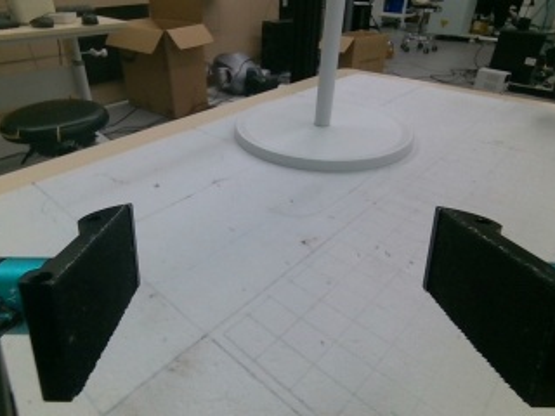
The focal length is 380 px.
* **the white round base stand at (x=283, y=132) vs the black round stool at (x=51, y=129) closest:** the white round base stand
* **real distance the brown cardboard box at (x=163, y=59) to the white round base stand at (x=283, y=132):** 196.1 cm
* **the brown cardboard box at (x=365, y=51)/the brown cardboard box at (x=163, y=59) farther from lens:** the brown cardboard box at (x=365, y=51)
